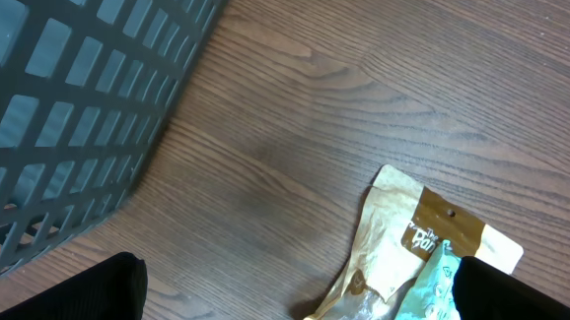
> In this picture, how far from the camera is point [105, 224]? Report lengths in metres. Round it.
The depth is 0.35 m.
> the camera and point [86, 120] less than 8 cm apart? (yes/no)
no
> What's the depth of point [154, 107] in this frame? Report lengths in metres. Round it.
About 0.27 m from the camera.
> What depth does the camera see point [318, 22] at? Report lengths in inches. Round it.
Roughly 12 in from the viewpoint.
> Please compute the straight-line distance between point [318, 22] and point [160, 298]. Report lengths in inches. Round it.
Approximately 13 in.
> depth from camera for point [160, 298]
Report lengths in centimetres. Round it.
34 cm, roughly.
